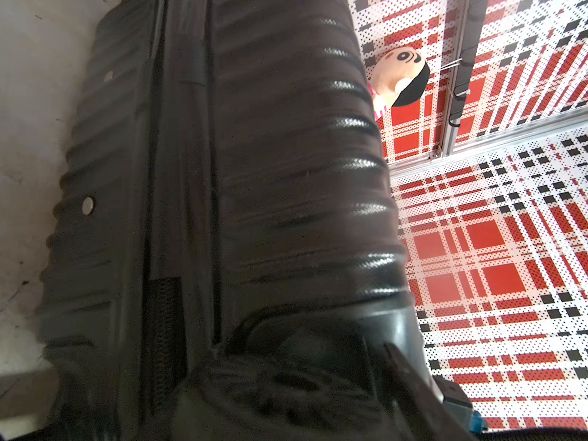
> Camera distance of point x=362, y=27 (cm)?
46
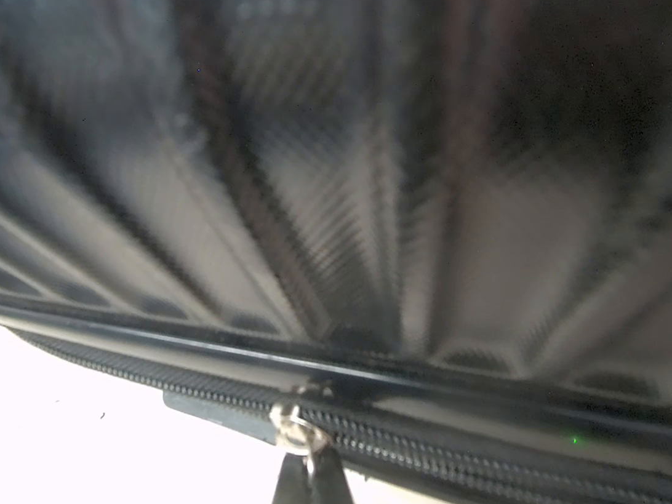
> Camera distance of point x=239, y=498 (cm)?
20
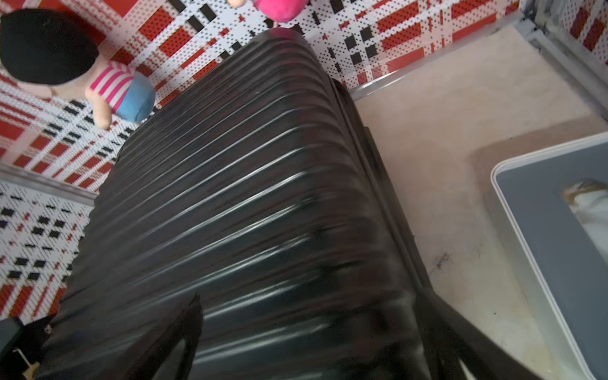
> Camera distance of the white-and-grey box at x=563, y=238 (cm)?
19
